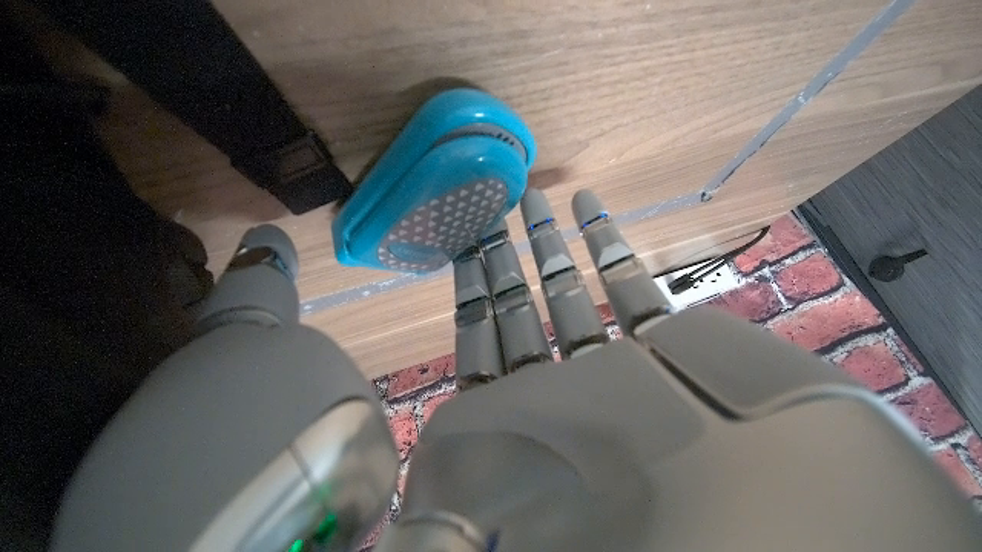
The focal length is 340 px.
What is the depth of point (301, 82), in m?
0.101
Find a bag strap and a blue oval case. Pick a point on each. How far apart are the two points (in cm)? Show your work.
Bag strap: pixel (230, 106), depth ≈ 10.0 cm
Blue oval case: pixel (438, 183), depth ≈ 11.5 cm
Offset in the image plane ≈ 6.1 cm
Depth offset = 11.5 − 10.0 = 1.5 cm
Straight-line distance = √(offset in the image plane² + depth offset²) = √(6.1² + 1.5²) = 6.3 cm
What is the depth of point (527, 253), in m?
0.267
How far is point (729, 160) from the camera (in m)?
0.239
